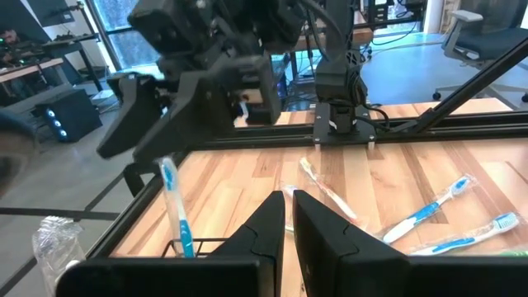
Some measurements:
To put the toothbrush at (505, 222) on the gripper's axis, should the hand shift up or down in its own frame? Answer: For pointing at the toothbrush at (505, 222), the required vertical shift in gripper coordinates is down.
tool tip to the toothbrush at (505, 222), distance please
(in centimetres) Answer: The fingertips are 37.5 centimetres from the toothbrush at (505, 222).
